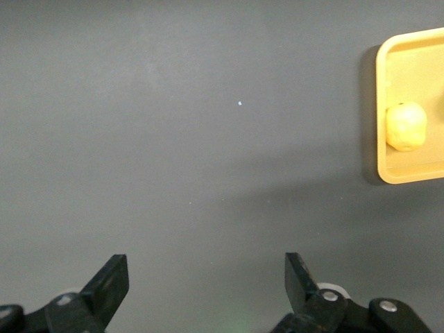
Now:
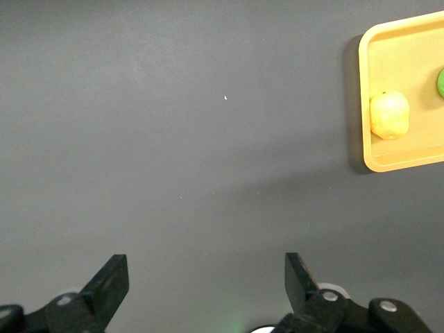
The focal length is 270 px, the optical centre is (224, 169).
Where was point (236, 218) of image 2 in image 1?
[245, 225]
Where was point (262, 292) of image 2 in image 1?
[268, 303]
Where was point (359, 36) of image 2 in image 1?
[377, 46]
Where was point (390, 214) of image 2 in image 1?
[403, 228]
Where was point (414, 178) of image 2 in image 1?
[428, 191]
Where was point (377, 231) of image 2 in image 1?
[389, 244]
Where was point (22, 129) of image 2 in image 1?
[32, 127]
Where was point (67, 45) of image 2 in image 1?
[83, 45]
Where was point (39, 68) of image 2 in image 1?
[53, 66]
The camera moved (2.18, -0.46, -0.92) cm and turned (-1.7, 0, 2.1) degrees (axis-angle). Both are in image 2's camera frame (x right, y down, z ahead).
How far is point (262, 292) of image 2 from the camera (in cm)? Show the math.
Same point in image 1: (268, 303)
Lens distortion: small
With the camera's turn undone = (268, 303) rotated by (1.7, 0, -2.1) degrees = (272, 291)
Parallax in x = 272 - 262 = 10 px
Pixels from centre = 272 - 224 = 48 px
Depth = (focal length * move right - pixels from centre * move ahead) / parallax = (270 * 2.18 - 48 * (-0.92)) / 10 = (588.6 - (-44.16)) / 10 = 632.76 / 10 = 63.3 cm
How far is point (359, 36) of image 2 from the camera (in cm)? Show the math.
Same point in image 1: (377, 46)
Lens distortion: small
With the camera's turn undone = (377, 46) rotated by (1.7, 0, -2.1) degrees = (374, 31)
Parallax in x = 374 - 359 = 15 px
Pixels from centre = 374 - 224 = 150 px
Depth = (focal length * move right - pixels from centre * move ahead) / parallax = (270 * 2.18 - 150 * (-0.92)) / 15 = (588.6 - (-138)) / 15 = 726.6 / 15 = 48.4 cm
